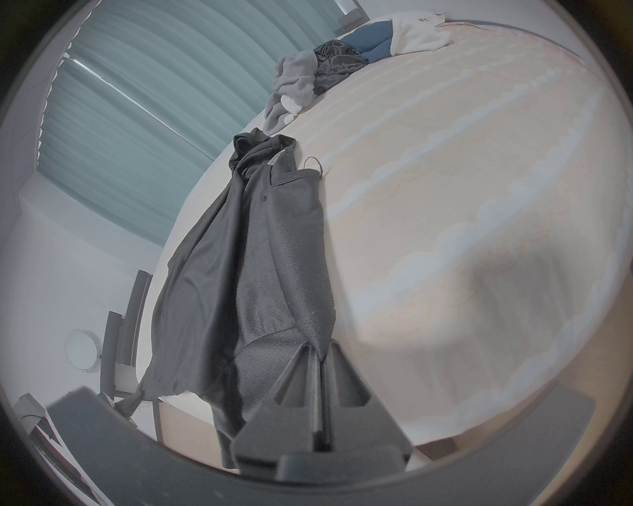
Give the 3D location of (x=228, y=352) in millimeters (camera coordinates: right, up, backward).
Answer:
(-76, -87, -127)

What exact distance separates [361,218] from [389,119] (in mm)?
129

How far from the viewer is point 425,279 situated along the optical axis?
0.078 m

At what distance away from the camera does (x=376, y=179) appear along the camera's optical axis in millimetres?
122

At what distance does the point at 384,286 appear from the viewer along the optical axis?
8.9cm

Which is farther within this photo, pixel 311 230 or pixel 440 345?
pixel 311 230

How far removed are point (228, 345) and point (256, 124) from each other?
35.23 inches

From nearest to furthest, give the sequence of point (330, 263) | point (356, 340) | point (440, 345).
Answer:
1. point (440, 345)
2. point (356, 340)
3. point (330, 263)

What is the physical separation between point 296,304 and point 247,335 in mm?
58

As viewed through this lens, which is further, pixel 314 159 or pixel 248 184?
pixel 248 184

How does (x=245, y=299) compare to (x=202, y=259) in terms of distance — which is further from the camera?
(x=202, y=259)

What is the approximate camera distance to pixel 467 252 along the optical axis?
0.225 ft

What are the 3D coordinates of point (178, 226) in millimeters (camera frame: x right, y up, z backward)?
(-730, 144, -749)

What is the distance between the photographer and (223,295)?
0.475 ft

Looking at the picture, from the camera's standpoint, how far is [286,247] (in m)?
0.114

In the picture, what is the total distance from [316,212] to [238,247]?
0.356ft

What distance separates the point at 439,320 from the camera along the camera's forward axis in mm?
67

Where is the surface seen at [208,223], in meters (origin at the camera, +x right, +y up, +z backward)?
(-0.230, 0.064, -0.327)

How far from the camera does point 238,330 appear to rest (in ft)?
0.444

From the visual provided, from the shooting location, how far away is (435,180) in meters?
0.093

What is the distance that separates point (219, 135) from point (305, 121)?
149.3 centimetres

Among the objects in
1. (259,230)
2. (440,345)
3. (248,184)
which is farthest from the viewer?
(248,184)

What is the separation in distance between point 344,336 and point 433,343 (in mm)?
47
